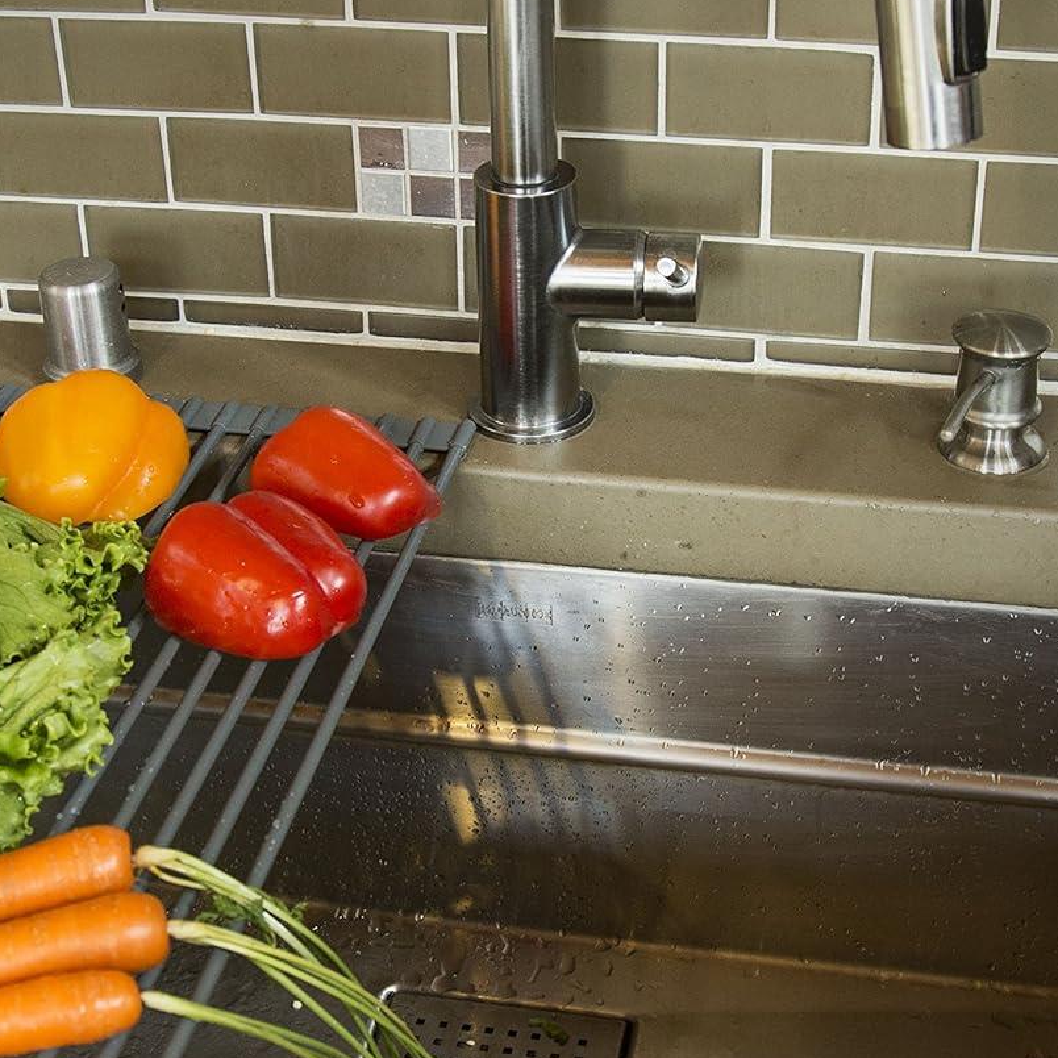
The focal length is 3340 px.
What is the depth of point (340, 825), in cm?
154.1
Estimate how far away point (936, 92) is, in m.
1.232
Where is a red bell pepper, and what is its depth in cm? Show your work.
Position in the image: (253, 577)
Edge pixels: (146, 563), (363, 592)
Apparent size = √((363 - 146)² + (592 - 563)²) = 219 px
True size ≈ 9.1 cm
Depth = focal length × true size / apparent size = 3340 × 9.1 / 219 = 138.8 cm
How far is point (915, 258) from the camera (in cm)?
149.8
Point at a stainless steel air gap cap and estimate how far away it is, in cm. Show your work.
Position in the image: (86, 319)
Edge pixels: (71, 259), (95, 367)
Apparent size = √((95 - 71)² + (367 - 259)²) = 111 px
True size ≈ 5.3 cm
Depth = focal length × true size / apparent size = 3340 × 5.3 / 111 = 159.5 cm
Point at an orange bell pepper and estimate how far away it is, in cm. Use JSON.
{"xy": [90, 449], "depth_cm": 145.2}
